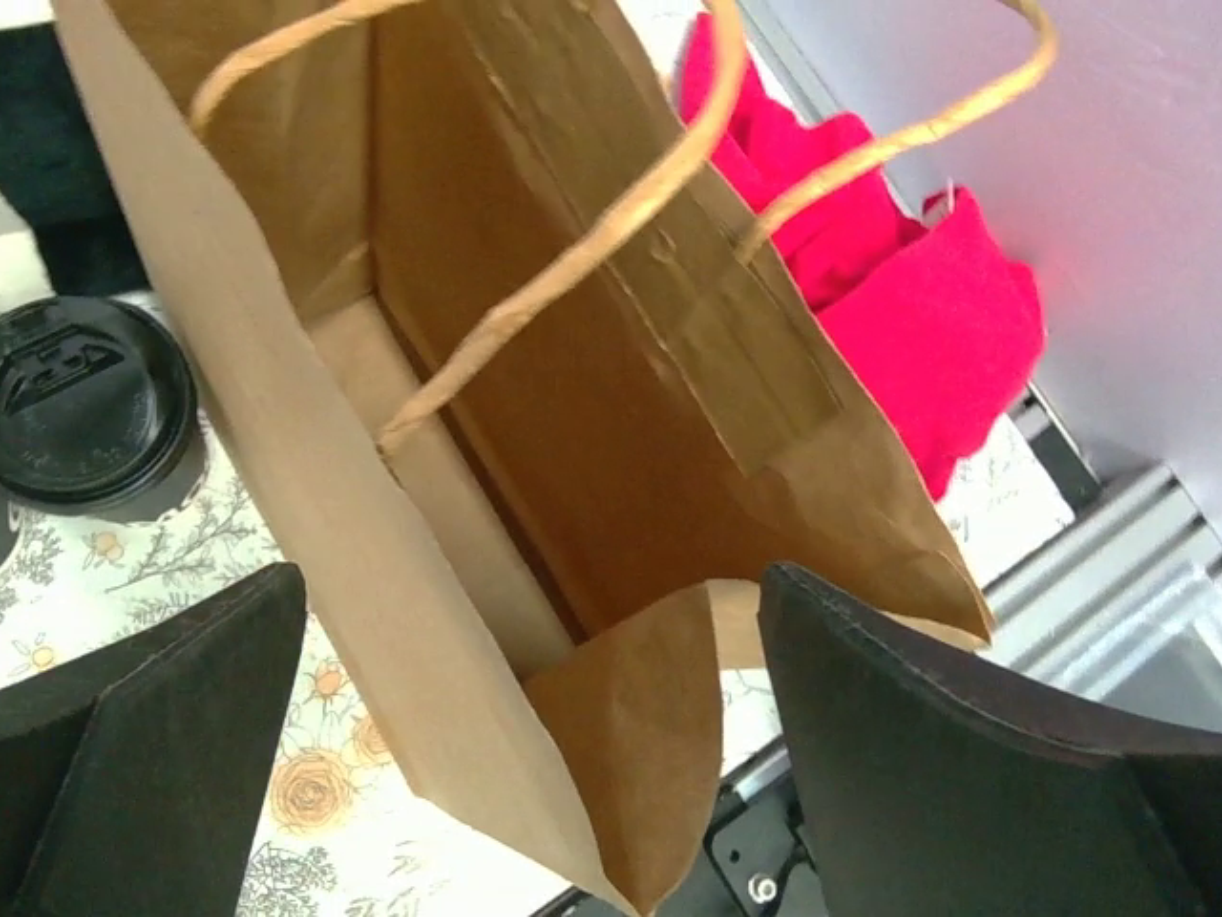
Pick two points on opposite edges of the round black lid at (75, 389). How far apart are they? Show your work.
Real size ≈ 8.4 cm
Opposite edges: (75, 297), (75, 507)
Size in the image = 507 − 297 = 210 px
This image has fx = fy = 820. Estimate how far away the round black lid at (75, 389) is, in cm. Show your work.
Distance from the camera = focal length × real size / size in the image = 820 × 8.4 / 210 = 32.8 cm
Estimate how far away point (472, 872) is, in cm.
40.9
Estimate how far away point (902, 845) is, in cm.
9.2
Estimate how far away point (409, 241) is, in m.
0.37
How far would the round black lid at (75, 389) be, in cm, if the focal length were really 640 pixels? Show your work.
Distance from the camera = focal length × real size / size in the image = 640 × 8.4 / 210 = 25.6 cm
